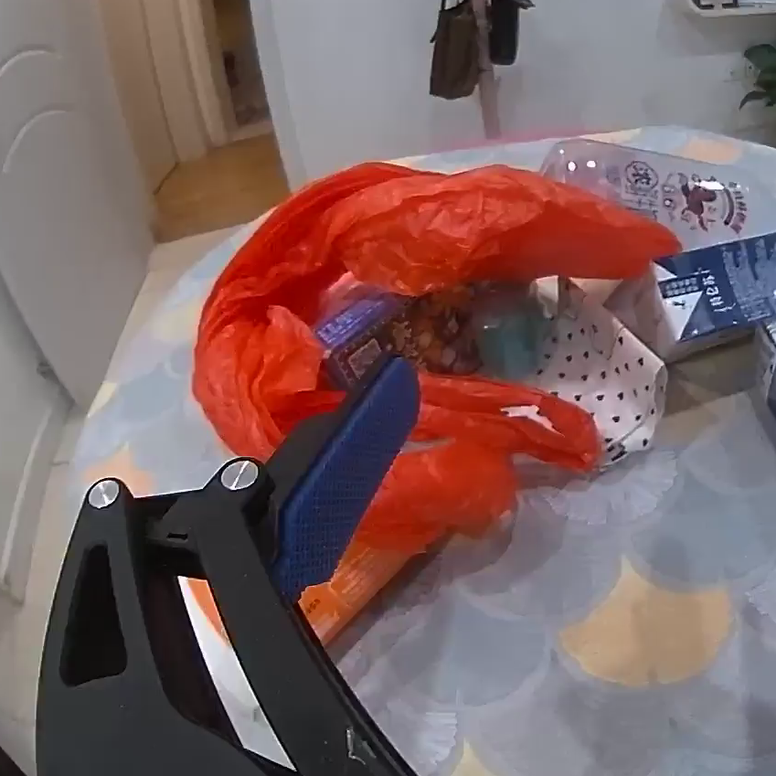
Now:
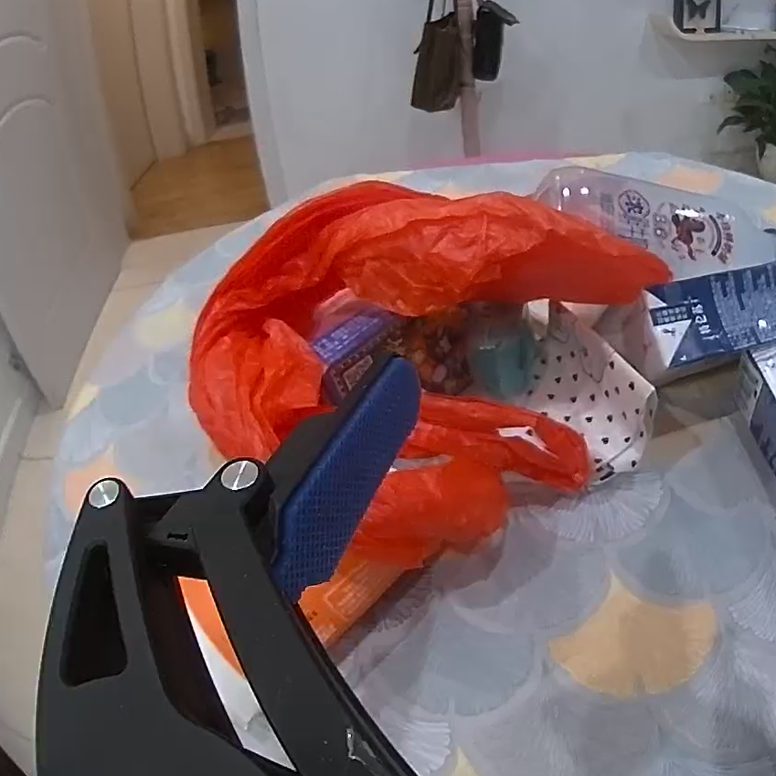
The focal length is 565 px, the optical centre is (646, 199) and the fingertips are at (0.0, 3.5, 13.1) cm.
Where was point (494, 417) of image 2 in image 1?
[499, 396]
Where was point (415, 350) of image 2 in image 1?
[421, 332]
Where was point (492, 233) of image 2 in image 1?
[488, 207]
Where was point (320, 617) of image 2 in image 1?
[324, 606]
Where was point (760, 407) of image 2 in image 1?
out of view
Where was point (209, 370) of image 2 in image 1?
[212, 359]
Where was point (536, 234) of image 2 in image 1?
[535, 206]
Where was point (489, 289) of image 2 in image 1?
[490, 265]
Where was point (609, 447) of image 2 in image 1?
[620, 426]
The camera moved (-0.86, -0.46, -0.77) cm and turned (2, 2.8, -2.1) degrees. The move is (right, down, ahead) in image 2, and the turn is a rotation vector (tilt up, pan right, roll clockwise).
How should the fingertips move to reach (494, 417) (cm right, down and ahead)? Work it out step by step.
Match in image 1: (499, 396)
Lens distortion: significant, but it mostly cancels in the depth
With the camera's turn undone = (499, 396) rotated by (-2, -2.8, 2.1) degrees = (459, 415)
Disparity in x = 459 - 494 = -35 px
Pixels from centre = 459 - 646 = -187 px
Depth = (focal length × move right - pixels from centre × move ahead) / disparity = (565 × (-0.86) - (-187) × (-0.77)) / (-35) = (-485.9 - 143.99) / (-35) = -629.89 / (-35) = 18.0 cm
Right of the camera ≈ -5.3 cm
Down from the camera ≈ 7.5 cm
Offset = (right, down, depth) - fingertips = (-5.3, 7.5, 18.0) - (0.0, 3.5, 13.1) = (-5.3, 4.0, 4.9) cm
Between the fingers? no
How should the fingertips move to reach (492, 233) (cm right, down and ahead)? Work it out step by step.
Match in image 1: (488, 207)
Lens distortion: small
With the camera's turn undone = (488, 207) rotated by (-2, -2.8, 2.1) degrees = (457, 221)
Disparity in x = 457 - 492 = -35 px
Pixels from centre = 457 - 646 = -189 px
Depth = (focal length × move right - pixels from centre × move ahead) / disparity = (565 × (-0.86) - (-189) × (-0.77)) / (-35) = (-485.9 - 145.53) / (-35) = -631.43 / (-35) = 18.0 cm
Right of the camera ≈ -5.1 cm
Down from the camera ≈ 1.1 cm
Offset = (right, down, depth) - fingertips = (-5.1, 1.1, 18.0) - (0.0, 3.5, 13.1) = (-5.1, -2.4, 4.9) cm
Between the fingers? no
